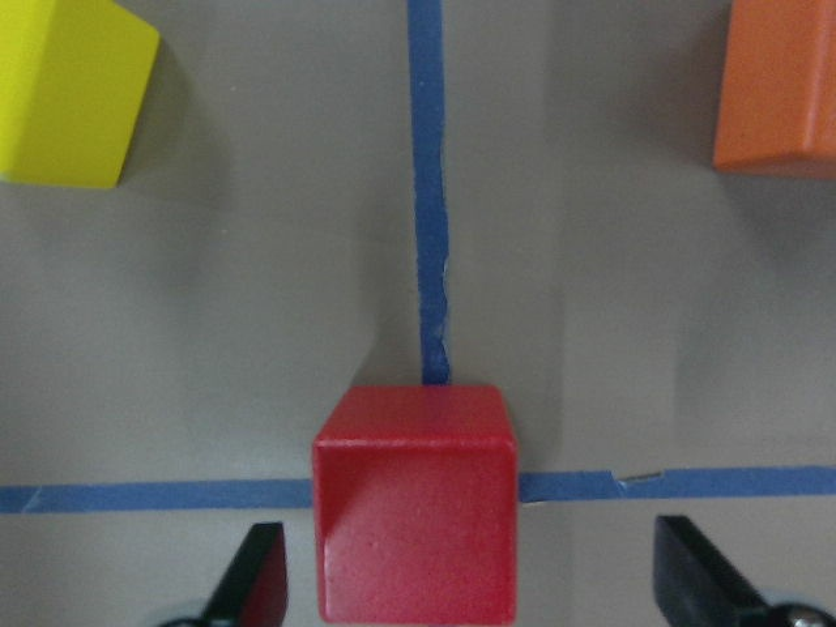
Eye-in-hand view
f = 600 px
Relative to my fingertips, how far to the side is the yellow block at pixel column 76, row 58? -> 9.6 cm to the left.
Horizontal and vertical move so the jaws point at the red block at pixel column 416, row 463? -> 1.3 cm to the left; 2.5 cm up.
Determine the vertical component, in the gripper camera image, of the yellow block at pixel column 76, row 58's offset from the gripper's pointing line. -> 12.2 cm up.
